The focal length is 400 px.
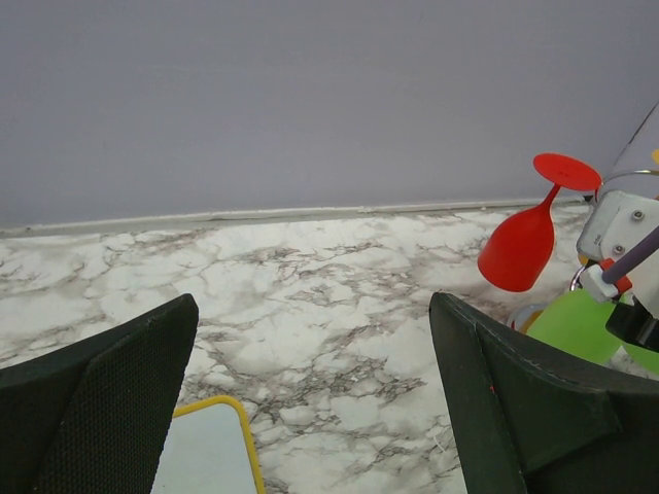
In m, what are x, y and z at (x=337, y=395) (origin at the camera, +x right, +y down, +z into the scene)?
(0.005, 0.170, 0.477)

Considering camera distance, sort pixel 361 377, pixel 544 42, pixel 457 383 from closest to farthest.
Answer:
pixel 457 383 → pixel 361 377 → pixel 544 42

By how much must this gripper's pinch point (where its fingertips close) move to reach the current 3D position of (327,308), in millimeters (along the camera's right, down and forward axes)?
(0, 60, 421)

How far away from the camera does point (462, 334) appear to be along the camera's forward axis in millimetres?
115

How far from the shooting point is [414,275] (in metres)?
0.64

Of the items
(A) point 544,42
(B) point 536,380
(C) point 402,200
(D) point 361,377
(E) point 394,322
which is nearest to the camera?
(B) point 536,380

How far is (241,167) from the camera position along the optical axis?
0.65 m

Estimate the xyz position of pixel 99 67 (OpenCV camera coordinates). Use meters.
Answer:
(-0.292, -0.231, 0.499)

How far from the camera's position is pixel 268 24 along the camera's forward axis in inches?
20.15

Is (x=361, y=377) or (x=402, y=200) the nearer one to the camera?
(x=361, y=377)

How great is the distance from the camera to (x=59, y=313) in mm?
505

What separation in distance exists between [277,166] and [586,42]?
1.761 ft

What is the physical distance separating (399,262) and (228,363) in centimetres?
31.3

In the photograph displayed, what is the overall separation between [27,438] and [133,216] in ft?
2.17

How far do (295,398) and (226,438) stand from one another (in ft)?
0.28

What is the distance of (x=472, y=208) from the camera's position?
813 mm

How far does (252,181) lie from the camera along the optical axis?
2.207 ft

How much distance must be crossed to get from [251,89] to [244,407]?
1.374 feet

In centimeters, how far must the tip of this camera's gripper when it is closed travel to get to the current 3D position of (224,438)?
34.1

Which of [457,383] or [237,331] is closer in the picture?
[457,383]

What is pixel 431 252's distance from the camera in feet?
2.25

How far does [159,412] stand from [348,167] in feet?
2.04

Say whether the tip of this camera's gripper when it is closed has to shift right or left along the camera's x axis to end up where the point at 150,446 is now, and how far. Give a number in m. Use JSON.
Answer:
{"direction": "left", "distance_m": 0.043}

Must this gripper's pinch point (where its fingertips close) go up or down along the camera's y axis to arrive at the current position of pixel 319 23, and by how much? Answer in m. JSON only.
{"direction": "up", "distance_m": 0.319}

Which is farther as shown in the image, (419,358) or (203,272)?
(203,272)

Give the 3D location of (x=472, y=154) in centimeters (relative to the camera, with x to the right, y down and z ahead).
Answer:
(25.8, -18.1, 74.8)

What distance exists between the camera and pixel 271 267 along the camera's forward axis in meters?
0.61
